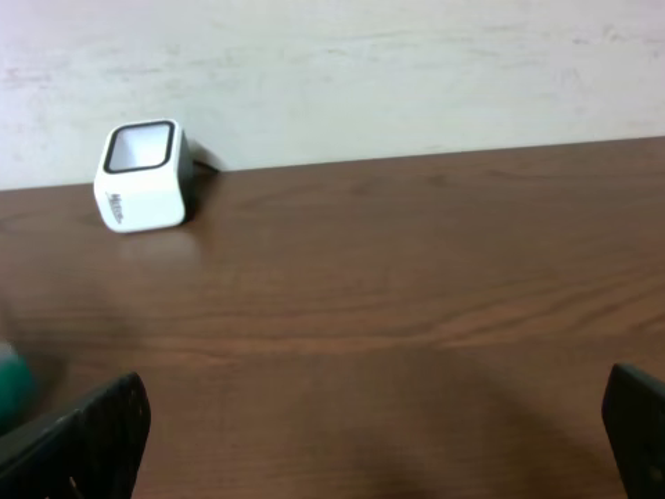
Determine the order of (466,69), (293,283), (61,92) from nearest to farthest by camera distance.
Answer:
(293,283) < (466,69) < (61,92)

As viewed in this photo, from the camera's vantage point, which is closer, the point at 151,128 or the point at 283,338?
the point at 283,338

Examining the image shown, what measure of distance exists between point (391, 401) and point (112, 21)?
50.5cm

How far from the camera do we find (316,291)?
380 millimetres

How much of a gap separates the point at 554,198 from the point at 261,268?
0.305 metres

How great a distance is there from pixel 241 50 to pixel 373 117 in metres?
0.169

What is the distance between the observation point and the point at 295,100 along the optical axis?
21.54 inches

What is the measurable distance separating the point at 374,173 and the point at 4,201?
1.587ft

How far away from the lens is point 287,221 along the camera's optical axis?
48.4cm

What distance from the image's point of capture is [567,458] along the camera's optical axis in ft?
0.763

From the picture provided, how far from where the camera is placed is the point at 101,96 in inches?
22.19

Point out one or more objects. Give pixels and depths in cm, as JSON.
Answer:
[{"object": "white scanner", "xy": [142, 175], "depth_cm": 47.2}, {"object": "wall", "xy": [485, 69], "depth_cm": 50.9}]

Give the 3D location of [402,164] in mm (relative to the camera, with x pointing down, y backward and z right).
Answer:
(-107, -559, 89)

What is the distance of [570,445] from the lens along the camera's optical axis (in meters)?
0.238

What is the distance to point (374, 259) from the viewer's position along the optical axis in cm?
40.5

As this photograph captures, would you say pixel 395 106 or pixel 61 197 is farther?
pixel 61 197

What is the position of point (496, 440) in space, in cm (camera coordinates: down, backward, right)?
(10.8, -24.7, 9.3)

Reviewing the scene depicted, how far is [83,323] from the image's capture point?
1.278 ft
